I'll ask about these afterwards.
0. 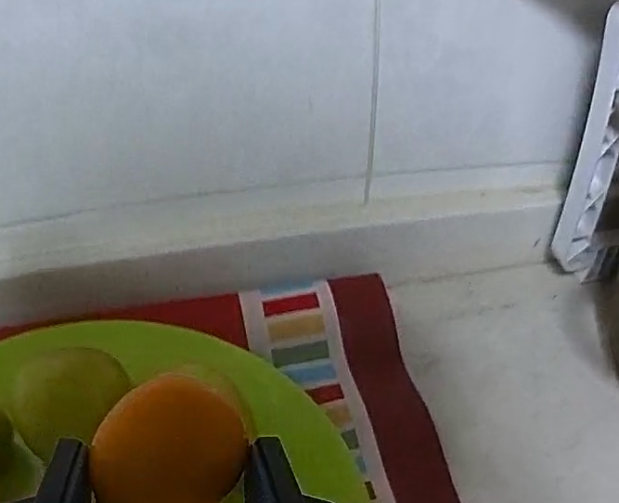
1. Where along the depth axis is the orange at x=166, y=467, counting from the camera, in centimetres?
Around 10.2 centimeters
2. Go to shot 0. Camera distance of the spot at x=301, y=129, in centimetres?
Around 26.9 centimeters
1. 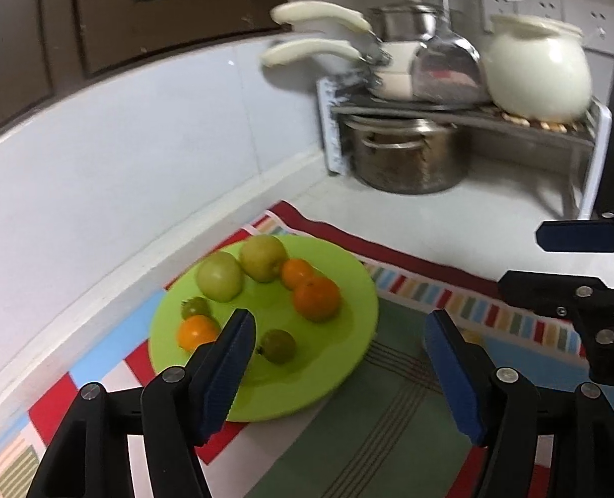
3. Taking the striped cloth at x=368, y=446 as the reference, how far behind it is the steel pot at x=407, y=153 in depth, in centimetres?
Around 20.3 centimeters
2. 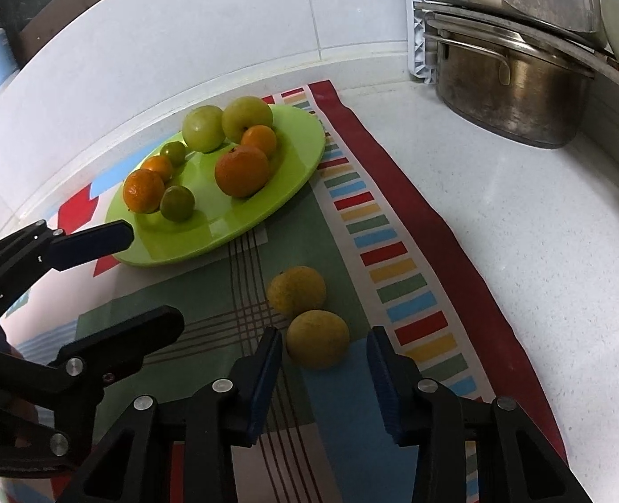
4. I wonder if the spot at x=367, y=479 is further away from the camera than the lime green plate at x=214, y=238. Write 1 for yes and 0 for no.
0
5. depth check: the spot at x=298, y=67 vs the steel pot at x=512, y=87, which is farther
The spot at x=298, y=67
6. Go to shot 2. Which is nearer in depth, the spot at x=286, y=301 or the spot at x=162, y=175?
The spot at x=286, y=301
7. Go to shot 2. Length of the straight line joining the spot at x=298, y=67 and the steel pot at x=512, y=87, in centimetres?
Around 24.8 centimeters
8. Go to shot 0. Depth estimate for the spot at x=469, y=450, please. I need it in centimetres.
Around 23.8 centimeters
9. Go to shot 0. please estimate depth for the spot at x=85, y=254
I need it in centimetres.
Around 26.0 centimeters
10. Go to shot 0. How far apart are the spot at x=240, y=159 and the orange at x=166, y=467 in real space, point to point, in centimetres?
Around 18.7 centimeters
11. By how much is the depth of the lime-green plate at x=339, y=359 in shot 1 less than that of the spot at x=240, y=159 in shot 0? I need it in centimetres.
4.3 centimeters
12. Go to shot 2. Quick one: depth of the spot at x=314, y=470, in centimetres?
Around 9.3 centimeters
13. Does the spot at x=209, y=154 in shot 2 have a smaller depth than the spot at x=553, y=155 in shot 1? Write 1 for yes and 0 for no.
1
